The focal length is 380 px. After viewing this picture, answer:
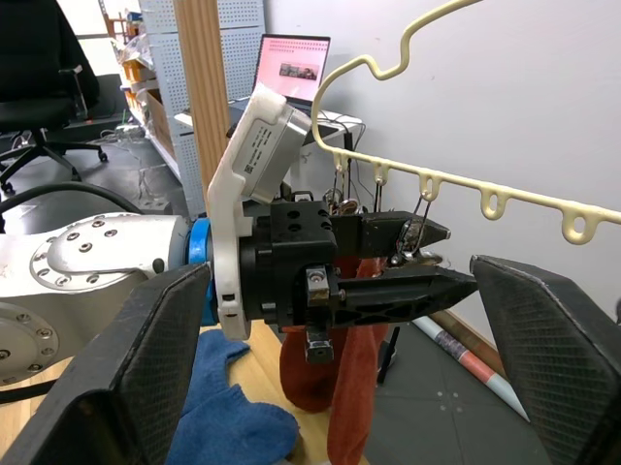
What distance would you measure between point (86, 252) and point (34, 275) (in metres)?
0.02

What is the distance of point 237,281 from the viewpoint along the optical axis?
163 mm

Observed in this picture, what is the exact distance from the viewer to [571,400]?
2.63 inches

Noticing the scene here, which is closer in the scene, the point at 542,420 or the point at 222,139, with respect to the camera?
the point at 542,420

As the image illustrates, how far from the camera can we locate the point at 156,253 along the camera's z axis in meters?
0.17

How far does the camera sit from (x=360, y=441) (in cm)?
29.6

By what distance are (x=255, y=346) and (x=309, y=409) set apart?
9.7 centimetres

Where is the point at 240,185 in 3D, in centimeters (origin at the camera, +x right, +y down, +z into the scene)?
(-2.9, -1.8, 15.5)

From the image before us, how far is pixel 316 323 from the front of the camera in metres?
0.17

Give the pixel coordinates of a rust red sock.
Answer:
(335,387)

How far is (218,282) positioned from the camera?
163 millimetres

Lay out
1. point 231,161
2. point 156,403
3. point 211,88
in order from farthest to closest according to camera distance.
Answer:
point 211,88
point 231,161
point 156,403

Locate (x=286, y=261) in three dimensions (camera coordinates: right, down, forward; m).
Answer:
(-0.011, 0.014, 0.167)

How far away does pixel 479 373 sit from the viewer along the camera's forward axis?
114.2cm

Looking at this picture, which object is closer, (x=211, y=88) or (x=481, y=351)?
(x=211, y=88)

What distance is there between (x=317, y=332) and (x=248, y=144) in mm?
87

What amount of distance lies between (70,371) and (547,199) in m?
0.17

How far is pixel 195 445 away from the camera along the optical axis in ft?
1.04
